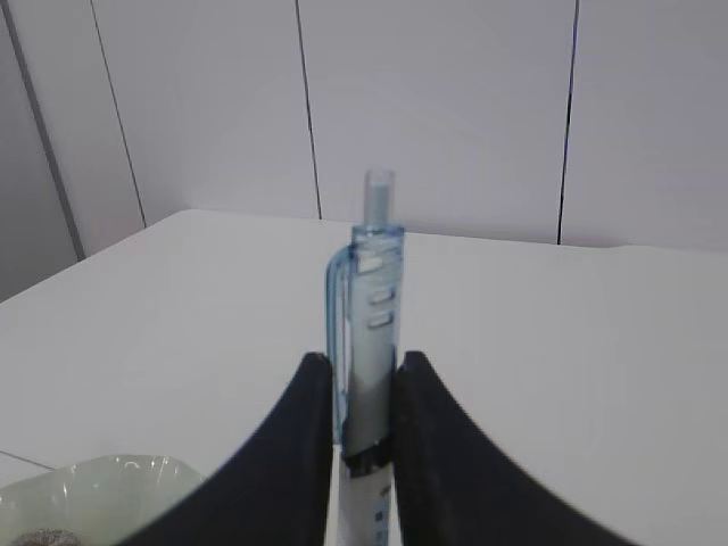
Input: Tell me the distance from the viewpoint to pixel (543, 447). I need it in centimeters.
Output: 45.9 cm
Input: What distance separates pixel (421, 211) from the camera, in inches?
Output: 35.8 in
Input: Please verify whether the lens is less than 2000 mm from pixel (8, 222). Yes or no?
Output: Yes
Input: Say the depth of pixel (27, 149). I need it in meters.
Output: 1.095 m
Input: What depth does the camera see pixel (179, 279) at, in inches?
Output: 31.6 in
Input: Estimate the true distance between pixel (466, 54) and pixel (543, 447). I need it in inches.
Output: 21.3 in
